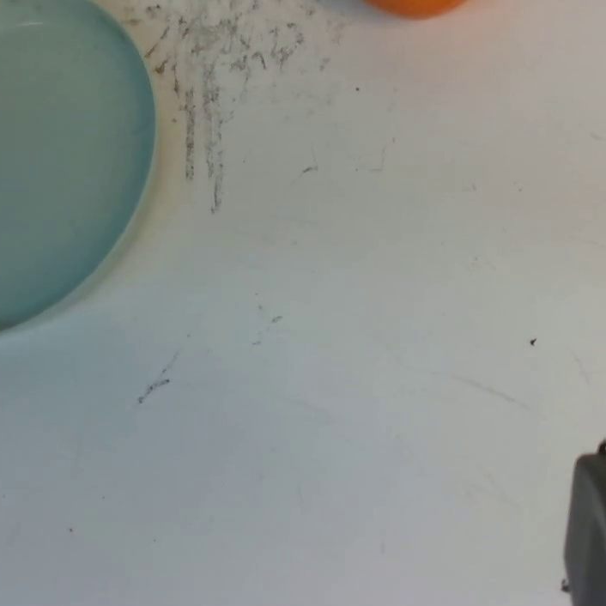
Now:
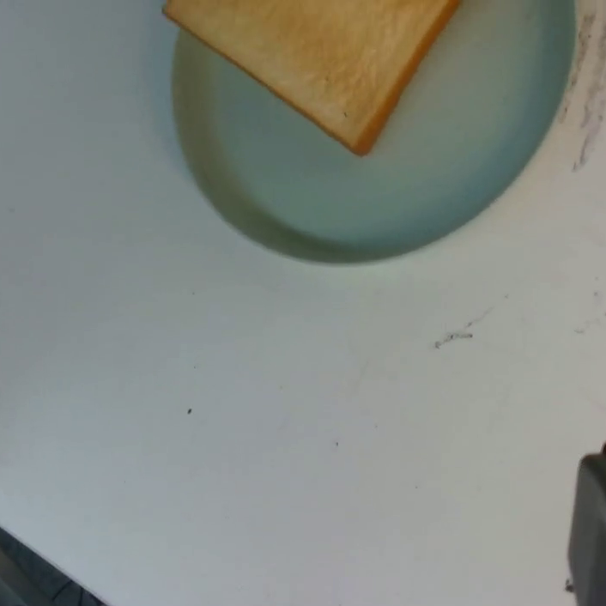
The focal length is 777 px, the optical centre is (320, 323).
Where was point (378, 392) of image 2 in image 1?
[99, 464]
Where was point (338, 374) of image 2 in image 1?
[58, 462]
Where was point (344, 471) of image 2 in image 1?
[86, 553]
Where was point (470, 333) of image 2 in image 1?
[167, 379]
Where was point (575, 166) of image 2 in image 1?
[213, 210]
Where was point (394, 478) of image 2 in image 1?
[133, 541]
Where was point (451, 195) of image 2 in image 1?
[117, 264]
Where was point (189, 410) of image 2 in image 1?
out of view
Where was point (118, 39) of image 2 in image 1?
out of view
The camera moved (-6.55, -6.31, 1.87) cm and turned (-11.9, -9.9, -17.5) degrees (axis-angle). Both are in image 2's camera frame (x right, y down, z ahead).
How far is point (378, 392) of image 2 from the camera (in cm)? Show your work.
Same point in image 1: (99, 464)
Lens distortion: small
With the camera's turn undone = (99, 464) rotated by (11.9, 9.9, 17.5) degrees = (232, 251)
Parallax in x = 232 − 378 = -146 px
Pixels from centre = 232 − 320 = -88 px
Depth = (focal length × move right − pixels from centre × move ahead) / parallax = (777 × (-6.55) − (-88) × 1.87) / (-146) = (-5089.35 − (-164.56)) / (-146) = -4924.79 / (-146) = 33.7 cm
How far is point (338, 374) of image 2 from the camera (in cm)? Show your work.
Same point in image 1: (58, 462)
Lens distortion: small
With the camera's turn undone = (58, 462) rotated by (11.9, 9.9, 17.5) degrees = (196, 238)
Parallax in x = 196 − 338 = -142 px
Pixels from centre = 196 − 320 = -124 px
Depth = (focal length × move right − pixels from centre × move ahead) / parallax = (777 × (-6.55) − (-124) × 1.87) / (-142) = (-5089.35 − (-231.88)) / (-142) = -4857.47 / (-142) = 34.2 cm
